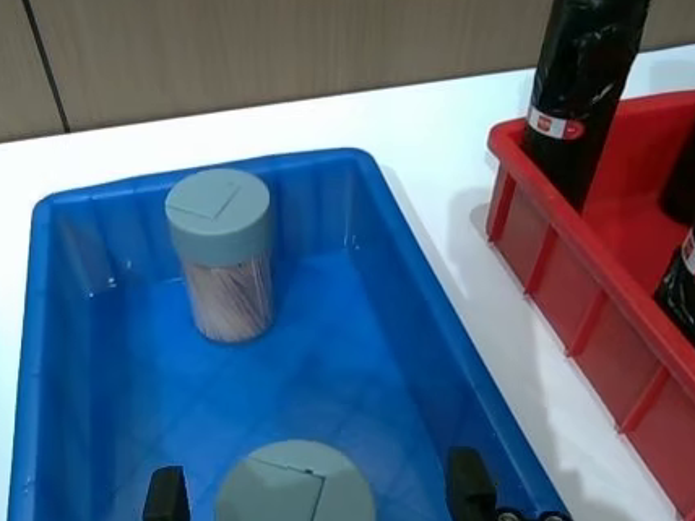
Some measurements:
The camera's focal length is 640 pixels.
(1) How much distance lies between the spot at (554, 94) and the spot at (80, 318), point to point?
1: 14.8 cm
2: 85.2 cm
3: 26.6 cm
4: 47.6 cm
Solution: 3
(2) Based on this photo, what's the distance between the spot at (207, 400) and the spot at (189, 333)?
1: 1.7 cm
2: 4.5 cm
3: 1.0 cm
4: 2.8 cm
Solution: 2
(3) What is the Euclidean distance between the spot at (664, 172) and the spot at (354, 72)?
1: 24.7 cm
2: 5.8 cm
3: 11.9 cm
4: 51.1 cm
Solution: 1
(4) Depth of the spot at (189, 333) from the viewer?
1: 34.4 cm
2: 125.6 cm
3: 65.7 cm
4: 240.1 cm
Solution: 1
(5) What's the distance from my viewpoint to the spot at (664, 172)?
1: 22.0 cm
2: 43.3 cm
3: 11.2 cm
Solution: 2
